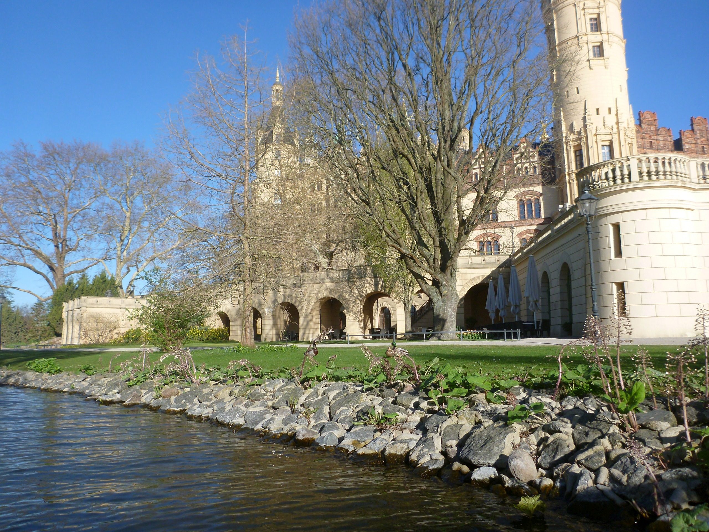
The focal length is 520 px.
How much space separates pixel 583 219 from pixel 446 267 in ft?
16.2

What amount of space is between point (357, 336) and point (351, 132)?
1490 cm

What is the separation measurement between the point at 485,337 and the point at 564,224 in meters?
5.61

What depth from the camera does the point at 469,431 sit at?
21.2 ft

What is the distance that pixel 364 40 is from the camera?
17.9 metres

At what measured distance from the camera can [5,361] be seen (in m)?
23.9

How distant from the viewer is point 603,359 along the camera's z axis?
22.6 feet

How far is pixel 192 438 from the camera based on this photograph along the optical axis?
8.42 metres

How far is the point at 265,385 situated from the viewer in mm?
10695

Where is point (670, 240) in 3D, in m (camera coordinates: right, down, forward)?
(9.66, -0.79, 15.91)

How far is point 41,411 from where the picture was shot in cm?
1170

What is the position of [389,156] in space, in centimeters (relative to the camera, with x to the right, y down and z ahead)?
(143, -447, 2125)

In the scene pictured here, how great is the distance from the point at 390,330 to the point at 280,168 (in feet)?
69.5

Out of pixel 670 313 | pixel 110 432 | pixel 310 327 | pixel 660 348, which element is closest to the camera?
pixel 110 432

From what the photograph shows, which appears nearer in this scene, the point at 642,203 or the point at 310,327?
the point at 642,203

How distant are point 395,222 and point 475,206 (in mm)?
10351

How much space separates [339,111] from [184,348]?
33.7ft

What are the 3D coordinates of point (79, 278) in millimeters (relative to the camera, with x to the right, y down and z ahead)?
(-26837, 1230, 50750)

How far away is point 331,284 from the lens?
35.7m

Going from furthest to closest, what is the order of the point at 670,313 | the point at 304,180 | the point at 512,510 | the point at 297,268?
the point at 304,180
the point at 297,268
the point at 670,313
the point at 512,510

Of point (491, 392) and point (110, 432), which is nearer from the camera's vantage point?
point (491, 392)

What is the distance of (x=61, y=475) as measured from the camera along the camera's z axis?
20.8 ft

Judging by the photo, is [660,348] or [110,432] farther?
[660,348]
